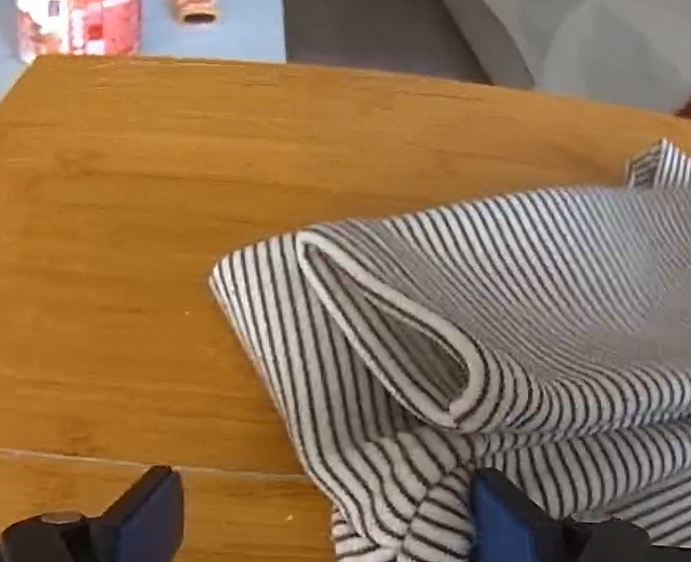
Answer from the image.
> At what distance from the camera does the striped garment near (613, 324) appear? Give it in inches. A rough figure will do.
8in.
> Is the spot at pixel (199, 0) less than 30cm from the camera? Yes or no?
No.
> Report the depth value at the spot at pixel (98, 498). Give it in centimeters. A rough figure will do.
18cm.
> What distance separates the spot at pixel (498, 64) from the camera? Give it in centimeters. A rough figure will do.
152cm.
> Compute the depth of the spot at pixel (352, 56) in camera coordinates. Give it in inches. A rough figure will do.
69in.
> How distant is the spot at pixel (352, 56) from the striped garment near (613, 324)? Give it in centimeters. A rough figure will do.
164cm.
